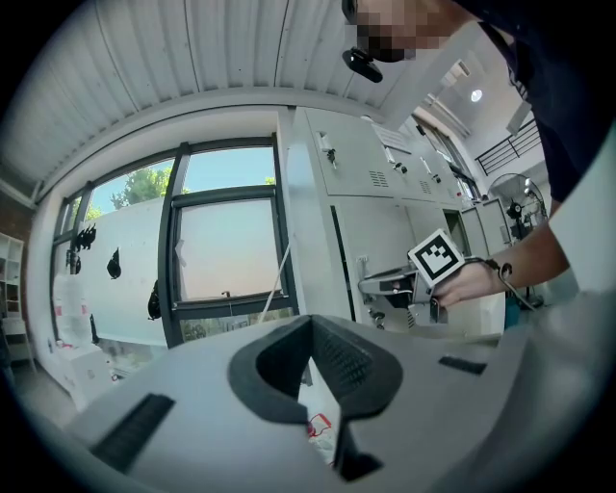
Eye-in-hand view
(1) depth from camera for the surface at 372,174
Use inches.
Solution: The depth is 17.3 inches.
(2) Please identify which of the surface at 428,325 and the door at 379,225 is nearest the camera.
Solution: the surface at 428,325
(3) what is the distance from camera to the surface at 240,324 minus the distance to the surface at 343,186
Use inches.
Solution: Roughly 19.6 inches farther from the camera.
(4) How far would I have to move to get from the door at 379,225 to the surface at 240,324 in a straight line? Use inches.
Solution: Around 41.5 inches.
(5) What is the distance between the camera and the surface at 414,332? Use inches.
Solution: It's 13.8 inches away.
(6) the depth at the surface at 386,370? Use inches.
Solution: Looks like 1.8 inches.
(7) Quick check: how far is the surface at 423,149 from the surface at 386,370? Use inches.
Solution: Around 41.2 inches.
